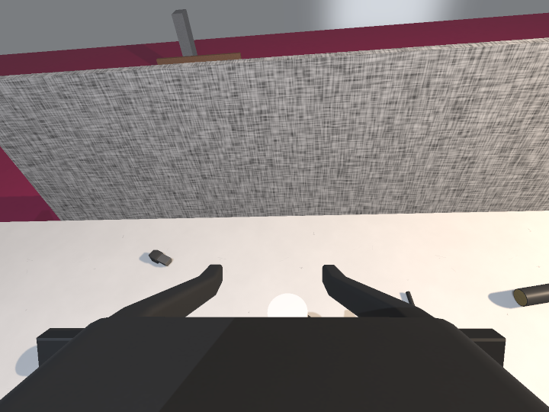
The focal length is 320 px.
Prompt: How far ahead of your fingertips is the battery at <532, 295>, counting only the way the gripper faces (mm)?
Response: 196mm.

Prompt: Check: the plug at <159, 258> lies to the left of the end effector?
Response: yes

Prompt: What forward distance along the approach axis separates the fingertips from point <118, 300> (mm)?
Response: I'd say 261mm.

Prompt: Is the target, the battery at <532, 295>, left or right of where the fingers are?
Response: Right!

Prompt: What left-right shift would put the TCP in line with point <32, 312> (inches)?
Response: Probably 13.0in to the left.

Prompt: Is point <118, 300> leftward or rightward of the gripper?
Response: My answer: left.

